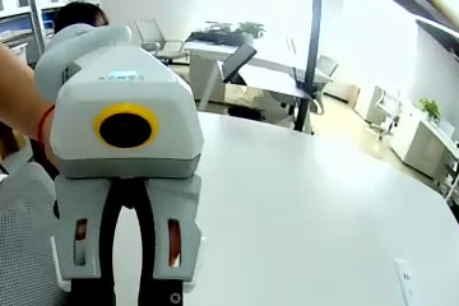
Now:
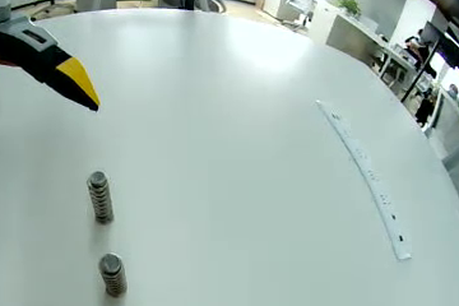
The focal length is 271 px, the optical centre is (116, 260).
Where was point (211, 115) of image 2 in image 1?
[312, 275]
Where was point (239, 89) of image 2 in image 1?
[337, 247]
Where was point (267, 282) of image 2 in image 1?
out of view
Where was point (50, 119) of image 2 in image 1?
hidden
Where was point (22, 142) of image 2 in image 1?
hidden
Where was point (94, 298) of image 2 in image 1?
out of view
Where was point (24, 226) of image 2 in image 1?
out of view
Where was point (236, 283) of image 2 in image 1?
out of view
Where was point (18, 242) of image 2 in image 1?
out of view
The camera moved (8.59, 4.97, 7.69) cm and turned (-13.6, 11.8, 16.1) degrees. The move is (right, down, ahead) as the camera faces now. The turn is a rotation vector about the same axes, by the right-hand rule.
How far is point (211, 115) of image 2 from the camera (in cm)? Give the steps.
In image 1: (312, 275)
Lens distortion: too large to triangulate
Depth by eye ≈ 28.9 cm
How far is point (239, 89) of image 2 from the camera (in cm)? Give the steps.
In image 1: (337, 247)
Lens distortion: too large to triangulate
Depth by eye ≈ 31.3 cm
